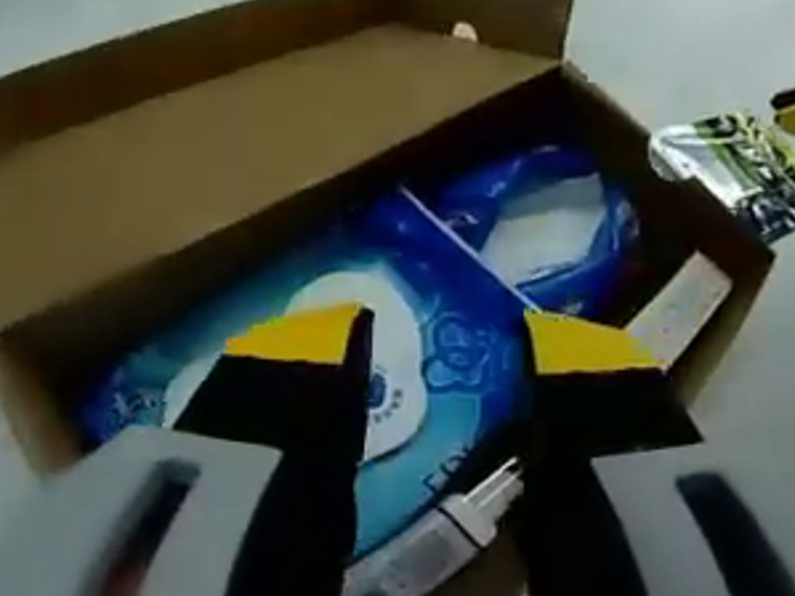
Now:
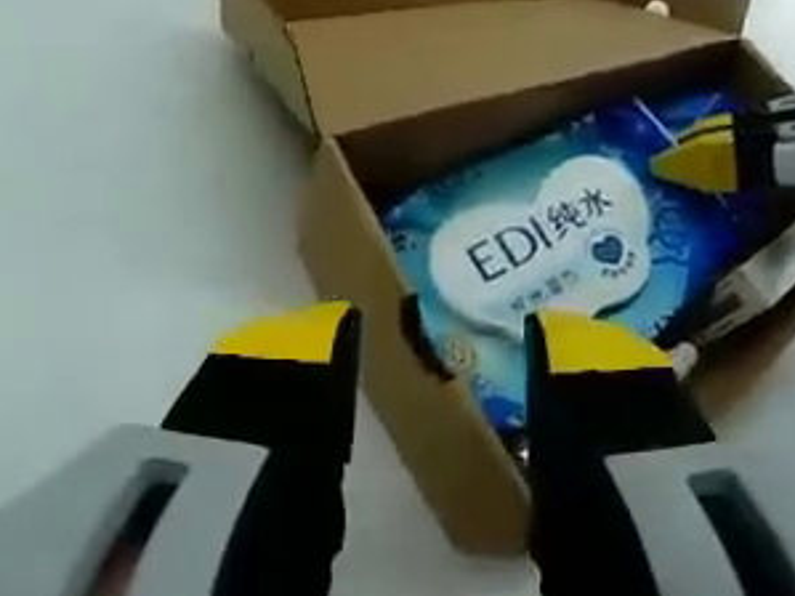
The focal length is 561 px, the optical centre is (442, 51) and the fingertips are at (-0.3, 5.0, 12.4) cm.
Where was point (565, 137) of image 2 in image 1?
[318, 246]
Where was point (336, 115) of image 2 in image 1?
out of view
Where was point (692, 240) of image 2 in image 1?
[482, 358]
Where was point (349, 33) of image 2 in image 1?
[74, 154]
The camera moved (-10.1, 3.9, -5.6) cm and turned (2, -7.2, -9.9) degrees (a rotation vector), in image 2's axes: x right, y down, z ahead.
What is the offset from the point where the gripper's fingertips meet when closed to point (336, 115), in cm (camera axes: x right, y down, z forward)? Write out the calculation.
Match in image 1: out of view, so can't triangulate
Depth: about 19.7 cm
Right of the camera = (x - centre x) * depth / focal length = (336 - 442) * 19.7 / 561 = -3.7 cm
Down from the camera = (y - centre y) * depth / focal length = (115 - 51) * 19.7 / 561 = 2.2 cm
From the fingertips = (right, down, depth) - fingertips = (-3.7, 2.2, 19.7) - (-0.3, 5.0, 12.4) = (-3.4, -2.8, 7.3) cm
Would the fingertips close on that exact spot? no
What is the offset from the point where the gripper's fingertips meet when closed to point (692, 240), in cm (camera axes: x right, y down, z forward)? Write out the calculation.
Match in image 1: (482, 358)
Lens distortion: too large to triangulate
Depth: about 24.2 cm
Right of the camera: about 12.1 cm
Down from the camera: about 9.2 cm
From the fingertips = (right, down, depth) - fingertips = (12.1, 9.2, 24.2) - (-0.3, 5.0, 12.4) = (12.4, 4.2, 11.8) cm
Would the fingertips close on that exact spot? no
